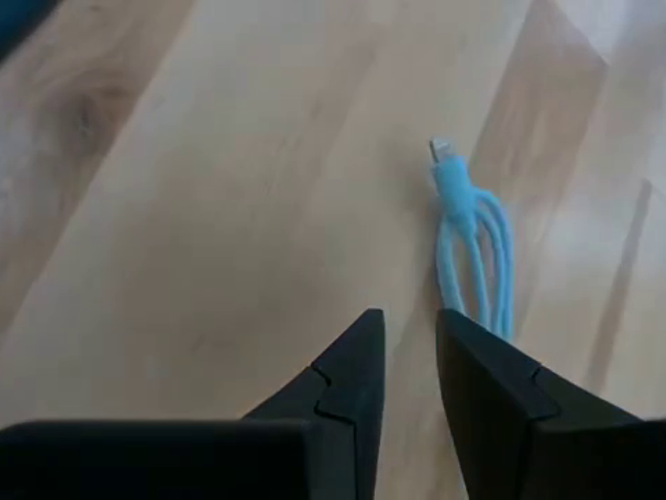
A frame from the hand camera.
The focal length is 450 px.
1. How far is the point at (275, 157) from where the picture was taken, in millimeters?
113 millimeters
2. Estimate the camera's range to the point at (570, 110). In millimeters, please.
161 millimeters
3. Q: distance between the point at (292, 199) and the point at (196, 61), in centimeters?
4 centimeters
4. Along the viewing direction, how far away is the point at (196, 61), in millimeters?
104 millimeters
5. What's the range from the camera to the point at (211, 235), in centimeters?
11 centimeters
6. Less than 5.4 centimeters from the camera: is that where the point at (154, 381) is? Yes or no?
no
